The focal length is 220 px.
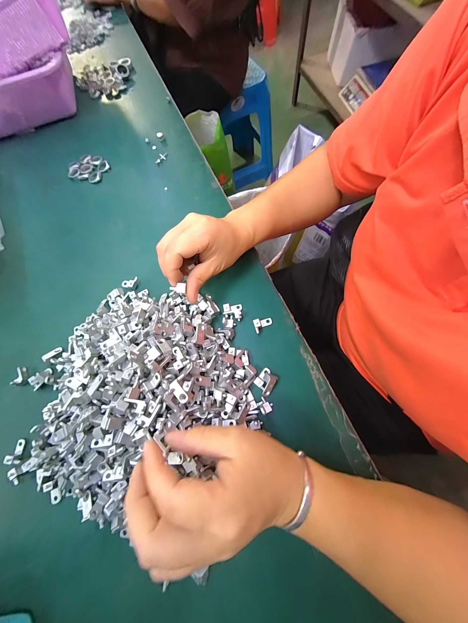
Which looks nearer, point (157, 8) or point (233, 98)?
point (157, 8)

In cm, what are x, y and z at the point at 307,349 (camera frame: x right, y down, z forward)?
(8.8, 4.6, 26.4)

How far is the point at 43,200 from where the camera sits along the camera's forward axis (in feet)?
1.26

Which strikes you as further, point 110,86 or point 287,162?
point 287,162

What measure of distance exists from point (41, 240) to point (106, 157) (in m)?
0.18

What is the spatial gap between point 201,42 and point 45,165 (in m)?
0.59

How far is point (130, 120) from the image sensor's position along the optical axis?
1.397 ft

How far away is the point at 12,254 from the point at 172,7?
0.61 metres

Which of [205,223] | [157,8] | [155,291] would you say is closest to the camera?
[205,223]

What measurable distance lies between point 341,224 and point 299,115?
140.1 cm

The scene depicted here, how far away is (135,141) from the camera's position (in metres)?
0.41

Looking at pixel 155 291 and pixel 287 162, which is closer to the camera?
pixel 155 291

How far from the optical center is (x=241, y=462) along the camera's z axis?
0.15 metres

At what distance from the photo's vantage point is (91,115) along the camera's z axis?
440 mm

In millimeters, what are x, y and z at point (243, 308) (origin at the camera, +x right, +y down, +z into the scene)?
(12, -4, 286)

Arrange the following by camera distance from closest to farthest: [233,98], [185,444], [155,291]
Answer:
[185,444] < [155,291] < [233,98]

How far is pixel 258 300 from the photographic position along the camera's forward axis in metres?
0.29

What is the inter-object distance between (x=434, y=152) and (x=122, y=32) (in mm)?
756

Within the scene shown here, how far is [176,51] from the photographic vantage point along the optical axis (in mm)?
624

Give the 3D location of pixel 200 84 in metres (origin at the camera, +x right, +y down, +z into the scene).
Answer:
(-0.105, -0.718, 0.694)

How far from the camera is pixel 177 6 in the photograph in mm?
467

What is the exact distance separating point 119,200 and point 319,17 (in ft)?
7.06

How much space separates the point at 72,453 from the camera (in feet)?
0.72
